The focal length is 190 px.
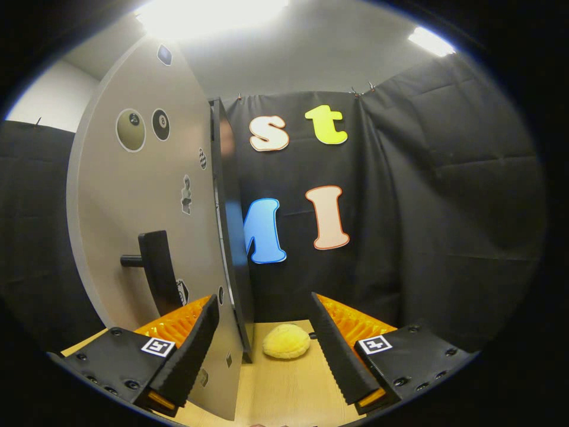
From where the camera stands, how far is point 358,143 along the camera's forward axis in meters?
0.859

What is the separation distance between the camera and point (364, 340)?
0.227 ft

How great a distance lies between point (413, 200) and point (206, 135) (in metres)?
0.786

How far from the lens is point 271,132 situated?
882 millimetres

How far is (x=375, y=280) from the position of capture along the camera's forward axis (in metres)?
0.770

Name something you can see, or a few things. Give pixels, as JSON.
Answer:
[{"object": "pale wooden tabletop", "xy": [290, 391]}, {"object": "grey ceiling", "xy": [320, 53]}]

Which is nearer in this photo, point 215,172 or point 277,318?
point 215,172

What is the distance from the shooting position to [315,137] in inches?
34.44

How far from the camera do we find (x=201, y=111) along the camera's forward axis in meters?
0.362

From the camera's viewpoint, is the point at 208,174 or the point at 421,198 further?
the point at 421,198

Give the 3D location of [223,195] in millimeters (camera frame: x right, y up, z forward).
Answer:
(-140, 49, 433)

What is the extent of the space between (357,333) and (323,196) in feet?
2.596

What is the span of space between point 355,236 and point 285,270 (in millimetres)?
355

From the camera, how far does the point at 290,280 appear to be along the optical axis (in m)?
0.821

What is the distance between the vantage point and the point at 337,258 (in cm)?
82.2

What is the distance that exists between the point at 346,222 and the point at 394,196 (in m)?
0.263

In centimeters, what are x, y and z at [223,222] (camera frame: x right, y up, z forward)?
(-14.1, -2.2, 43.8)
